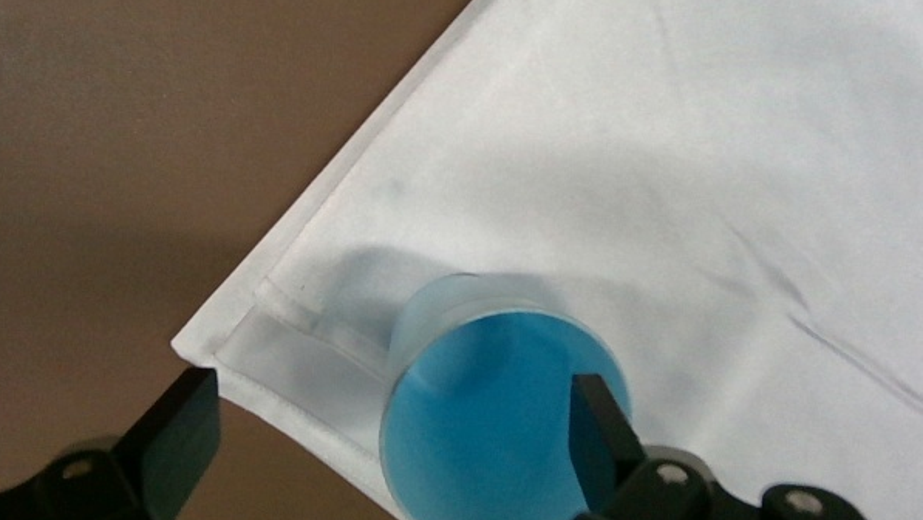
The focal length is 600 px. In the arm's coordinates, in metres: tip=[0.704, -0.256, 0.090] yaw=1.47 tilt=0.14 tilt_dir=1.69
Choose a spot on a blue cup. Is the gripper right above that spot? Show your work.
Blue cup: pixel (484, 359)
Going straight down, the gripper lands at: (381, 310)
Error right in the picture ≈ 0.044 m
Error up in the picture ≈ -0.023 m
Picture right, in the arm's axes = (cos(yaw), sin(yaw)) = (cos(1.47), sin(1.47)) = (0.101, 0.995)
Picture up, in the arm's axes = (-sin(yaw), cos(yaw)) = (-0.995, 0.101)
Move = error right · picture right + error up · picture up = 0.044 · (0.101, 0.995) + (-0.023) · (-0.995, 0.101) = (0.027, 0.041) m
Goal = tip + move = (0.704, -0.256) + (0.027, 0.041) = (0.731, -0.215) m
Length of the move = √(0.027² + 0.041²) = 0.049 m
Lined up (within 0.02 m)? 0.049 ≥ 0.02, so no
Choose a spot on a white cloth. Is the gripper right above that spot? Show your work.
White cloth: pixel (664, 124)
Going straight down, the gripper lands at: (381, 310)
Error right in the picture ≈ 0.126 m
Error up in the picture ≈ 0.076 m
Picture right, in the arm's axes = (cos(yaw), sin(yaw)) = (cos(1.47), sin(1.47)) = (0.101, 0.995)
Picture up, in the arm's axes = (-sin(yaw), cos(yaw)) = (-0.995, 0.101)
Move = error right · picture right + error up · picture up = 0.126 · (0.101, 0.995) + 0.076 · (-0.995, 0.101) = (-0.063, 0.133) m
Goal = tip + move = (0.704, -0.256) + (-0.063, 0.133) = (0.641, -0.123) m
Length of the move = √((-0.063)² + 0.133²) = 0.147 m
Lined up (within 0.02 m)? 0.147 ≥ 0.02, so no
